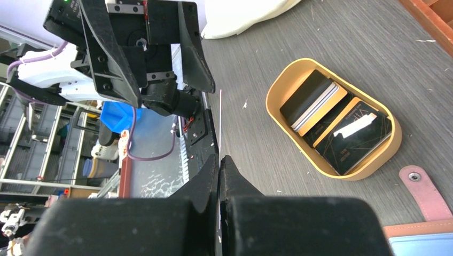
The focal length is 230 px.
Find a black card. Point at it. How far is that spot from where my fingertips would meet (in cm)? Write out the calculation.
Where the fingertips would meet: at (219, 158), depth ≈ 14.9 cm
Black card: at (343, 151), depth ≈ 29.2 cm
Ahead = object depth - fingertip depth = 29.2 - 14.9 = 14.3 cm
Right of the fingertips ≈ 15.6 cm
Down from the fingertips ≈ 0.9 cm
Straight-line distance = sqrt(ahead^2 + right^2 + down^2) = sqrt(14.3^2 + 15.6^2 + 0.9^2) = 21.2 cm
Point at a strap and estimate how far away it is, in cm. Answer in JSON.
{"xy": [414, 177], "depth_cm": 23.1}
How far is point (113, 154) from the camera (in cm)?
348.2
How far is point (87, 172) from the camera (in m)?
3.437
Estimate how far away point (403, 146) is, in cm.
25.8
